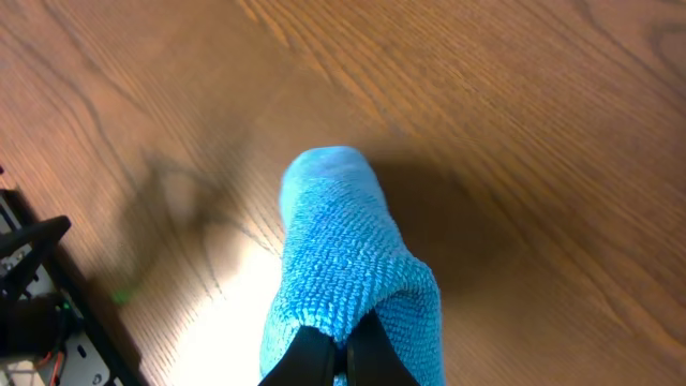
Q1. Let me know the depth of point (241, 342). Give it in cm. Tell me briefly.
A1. The estimated depth of point (241, 342) from the camera is 36.3cm.

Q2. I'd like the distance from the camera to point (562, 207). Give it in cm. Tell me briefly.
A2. The camera is separated from point (562, 207) by 32.5cm.

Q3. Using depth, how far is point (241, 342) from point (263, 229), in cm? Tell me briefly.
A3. Point (263, 229) lies at a distance from point (241, 342) of about 11.9cm.

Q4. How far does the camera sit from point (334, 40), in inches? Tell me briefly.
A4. In camera coordinates, point (334, 40) has a depth of 16.1in.

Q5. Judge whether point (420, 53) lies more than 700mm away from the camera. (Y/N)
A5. N

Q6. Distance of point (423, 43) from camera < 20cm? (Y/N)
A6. N

